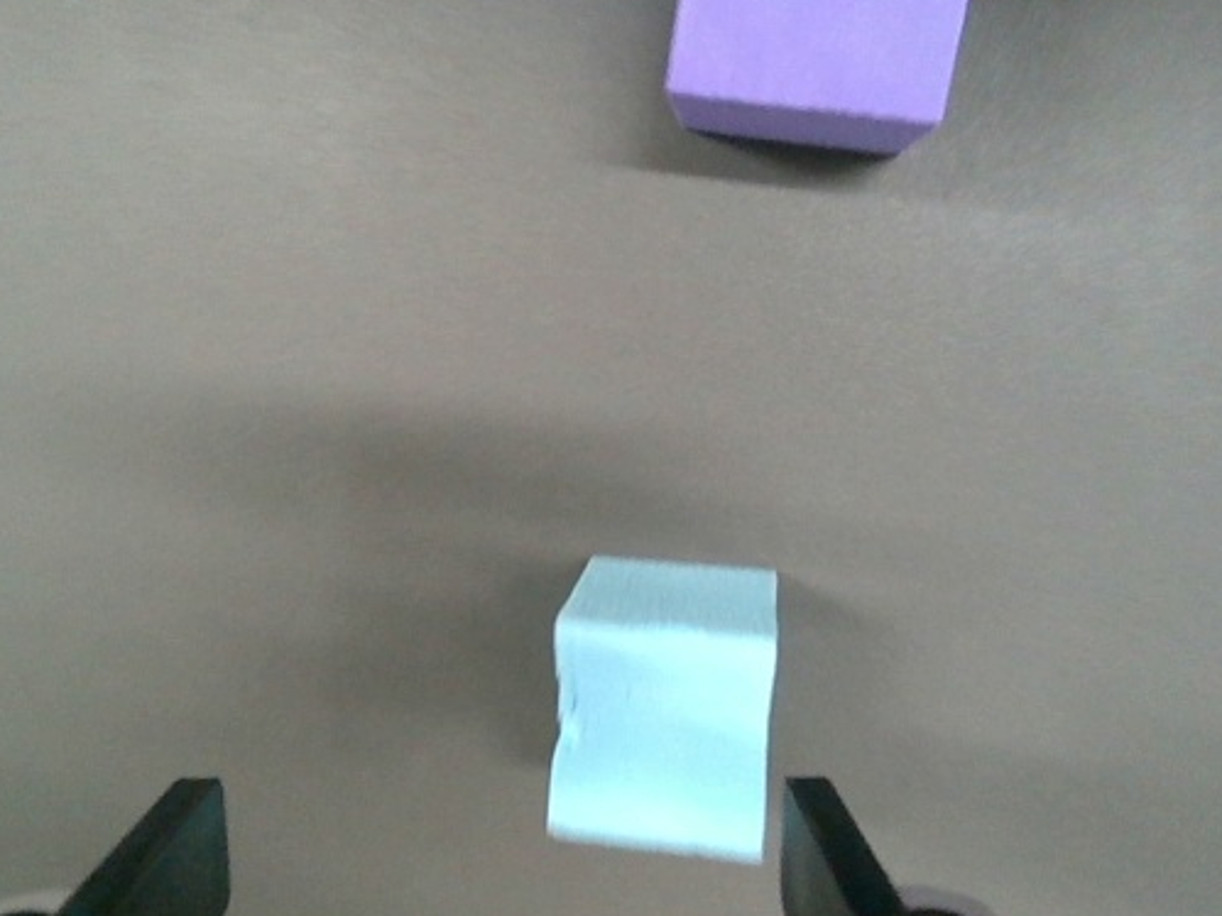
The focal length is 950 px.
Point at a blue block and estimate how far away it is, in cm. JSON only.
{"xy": [667, 711], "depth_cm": 24.4}
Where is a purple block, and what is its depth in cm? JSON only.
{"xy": [828, 1], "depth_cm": 20.5}
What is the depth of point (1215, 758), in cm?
27.6
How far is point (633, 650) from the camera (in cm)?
24.2
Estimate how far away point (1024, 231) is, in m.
0.26
